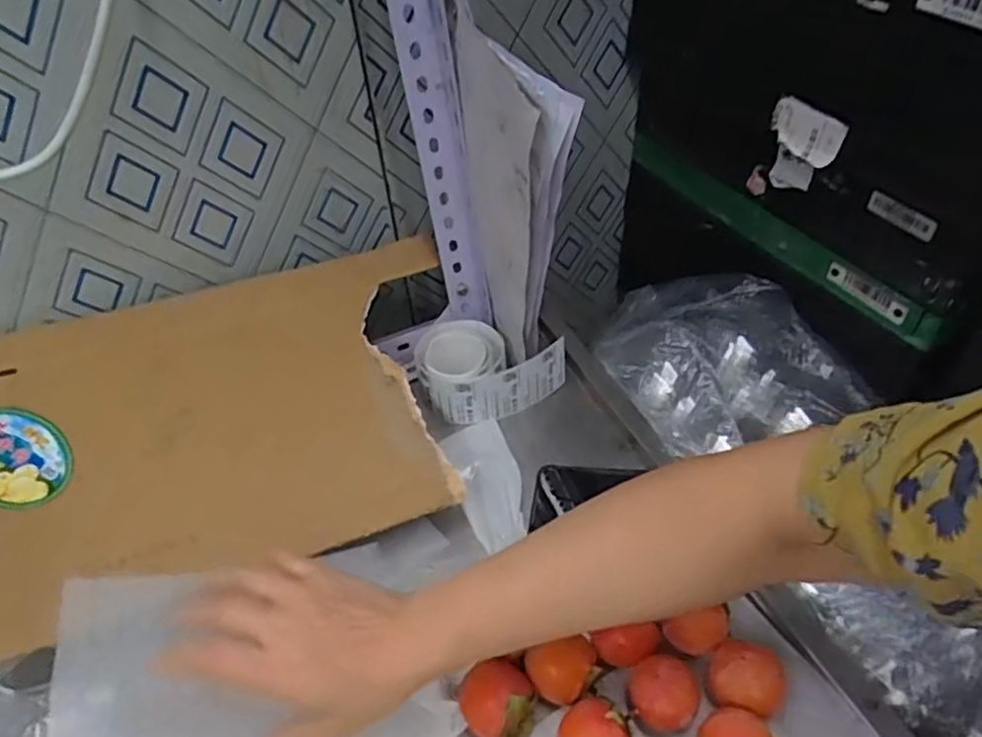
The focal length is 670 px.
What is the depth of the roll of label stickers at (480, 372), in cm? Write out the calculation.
Endpoints: (417, 372), (565, 372)
Physical size ≈ 13.6 cm
Apparent size = 565 - 417 = 148 px
Depth = focal length * physical size / apparent size = 670 * 13.6 / 148 = 61.6 cm
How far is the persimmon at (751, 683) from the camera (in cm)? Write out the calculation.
Endpoints: (706, 678), (786, 678)
Physical size ≈ 5.1 cm
Apparent size = 786 - 706 = 80 px
Depth = focal length * physical size / apparent size = 670 * 5.1 / 80 = 42.7 cm
